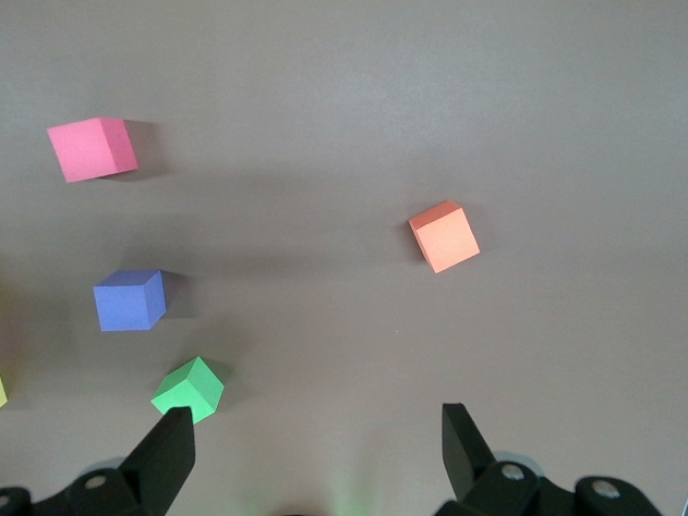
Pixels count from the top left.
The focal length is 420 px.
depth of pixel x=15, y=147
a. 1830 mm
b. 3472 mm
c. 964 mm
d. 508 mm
d
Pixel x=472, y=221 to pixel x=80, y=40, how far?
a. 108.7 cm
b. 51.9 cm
b
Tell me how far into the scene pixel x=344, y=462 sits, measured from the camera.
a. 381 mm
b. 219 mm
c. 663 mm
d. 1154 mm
c
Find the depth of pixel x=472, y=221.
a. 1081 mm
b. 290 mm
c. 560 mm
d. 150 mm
c
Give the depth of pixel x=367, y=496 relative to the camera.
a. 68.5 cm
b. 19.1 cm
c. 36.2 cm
a
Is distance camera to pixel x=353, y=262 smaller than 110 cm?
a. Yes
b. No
a
